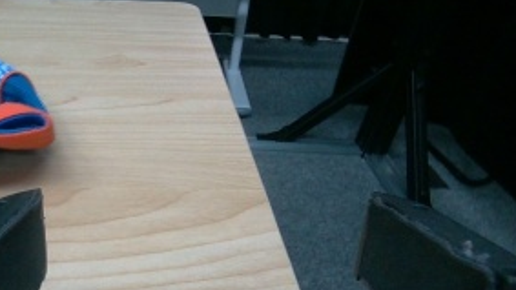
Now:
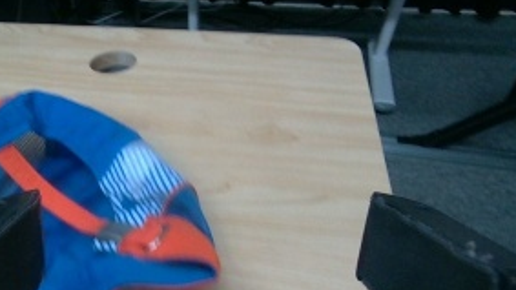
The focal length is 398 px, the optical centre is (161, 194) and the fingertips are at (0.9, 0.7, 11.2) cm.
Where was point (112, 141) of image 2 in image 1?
out of view
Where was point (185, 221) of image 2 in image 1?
[17, 104]
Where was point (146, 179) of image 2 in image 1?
out of view
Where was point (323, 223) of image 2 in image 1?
[170, 117]
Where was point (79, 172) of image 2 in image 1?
out of view
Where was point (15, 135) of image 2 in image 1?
out of view
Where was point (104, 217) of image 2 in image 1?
out of view
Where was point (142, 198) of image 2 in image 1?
out of view
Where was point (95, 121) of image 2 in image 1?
out of view
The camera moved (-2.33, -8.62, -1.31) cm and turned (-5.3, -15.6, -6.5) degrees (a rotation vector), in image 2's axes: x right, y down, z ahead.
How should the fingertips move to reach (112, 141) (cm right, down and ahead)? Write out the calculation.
Same point in image 1: out of view, so can't triangulate
Depth by eye ~ 25.6 cm
Right of the camera = (x - centre x) * depth / focal length = (112 - 161) * 25.6 / 398 = -3.2 cm
Down from the camera = (y - centre y) * depth / focal length = (141 - 194) * 25.6 / 398 = -3.4 cm
From the fingertips = (right, down, depth) - fingertips = (-3.2, -3.4, 25.6) - (0.9, 0.7, 11.2) = (-4.1, -4.1, 14.4) cm
Between the fingers? no
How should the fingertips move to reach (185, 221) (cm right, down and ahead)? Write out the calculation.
Same point in image 1: (17, 104)
Lens distortion: small
Corrected for the turn = (17, 104) rotated by (5.3, 15.6, 6.5) degrees = (141, 61)
Disparity in y = 61 - 221 = -160 px
Pixels from centre = 61 - 194 = -133 px
Depth = (focal length * move down - pixels from centre * move ahead) / disparity = (398 * (-8.62) - (-133) * (-1.31)) / (-160) = (-3430.76 - 174.23) / (-160) = -3604.99 / (-160) = 22.5 cm
Right of the camera = (x - centre x) * depth / focal length = (185 - 161) * 22.5 / 398 = 1.4 cm
Down from the camera = (y - centre y) * depth / focal length = (221 - 194) * 22.5 / 398 = 1.5 cm
From the fingertips = (right, down, depth) - fingertips = (1.4, 1.5, 22.5) - (0.9, 0.7, 11.2) = (0.5, 0.8, 11.3) cm
Between the fingers? no
